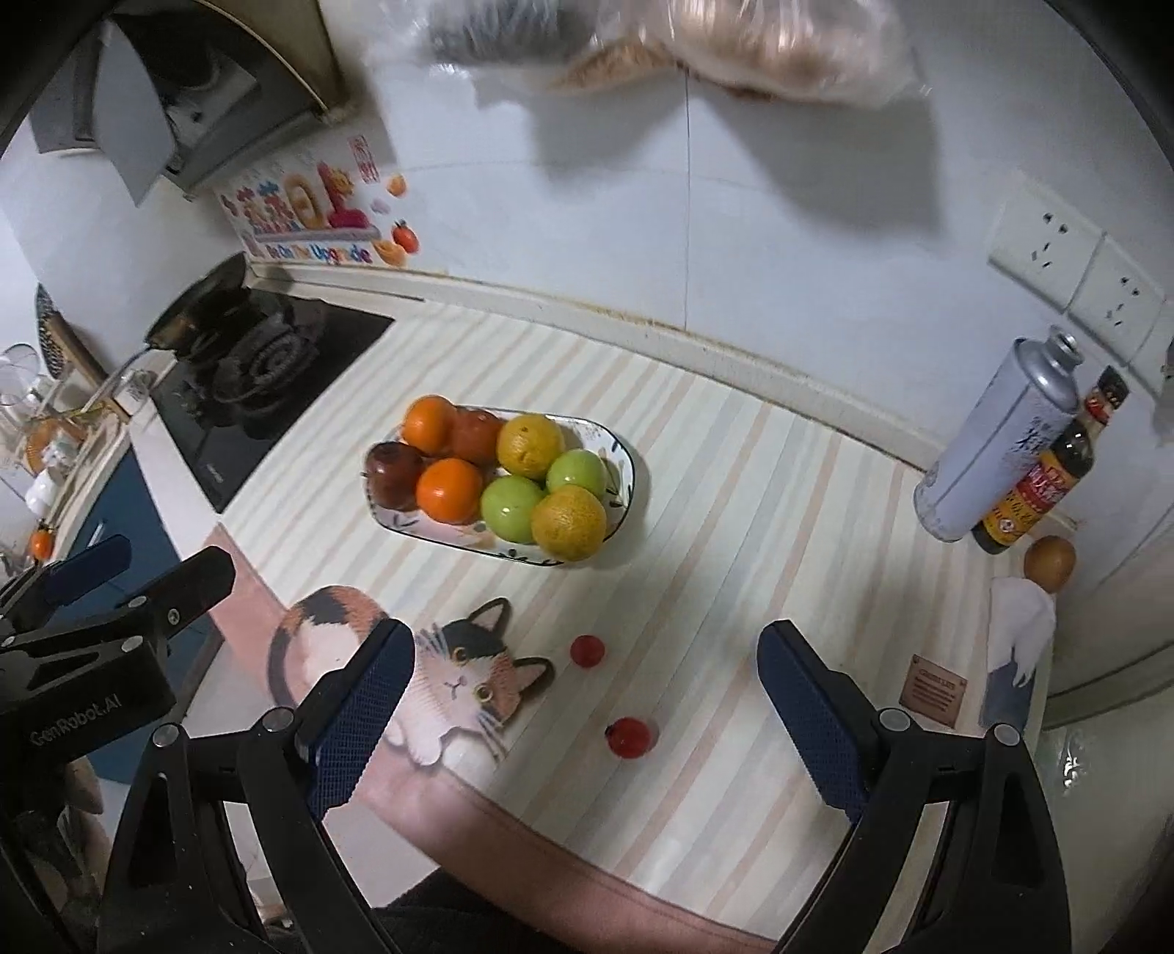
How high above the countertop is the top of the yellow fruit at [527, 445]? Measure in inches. The top of the yellow fruit at [527, 445] is 2.7 in above the countertop.
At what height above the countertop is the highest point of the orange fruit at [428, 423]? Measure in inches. The top of the orange fruit at [428, 423] is 2.7 in above the countertop.
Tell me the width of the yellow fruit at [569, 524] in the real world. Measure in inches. From the image, the width of the yellow fruit at [569, 524] is estimated at 2.3 in.
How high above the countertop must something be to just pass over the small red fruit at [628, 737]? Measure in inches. Measured up from the countertop, the highest point of the small red fruit at [628, 737] is at 0.9 in.
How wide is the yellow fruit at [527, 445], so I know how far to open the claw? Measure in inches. The yellow fruit at [527, 445] is roughly 2.3 in across.
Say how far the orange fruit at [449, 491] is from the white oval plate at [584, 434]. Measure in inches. The vector from the orange fruit at [449, 491] to the white oval plate at [584, 434] has a length of 5.7 in.
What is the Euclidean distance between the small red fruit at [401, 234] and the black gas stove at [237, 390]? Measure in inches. Between the small red fruit at [401, 234] and the black gas stove at [237, 390], the distance is 14.8 in.
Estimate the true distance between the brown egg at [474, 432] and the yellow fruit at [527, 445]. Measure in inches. The actual distance between the brown egg at [474, 432] and the yellow fruit at [527, 445] is close to 2.4 in.
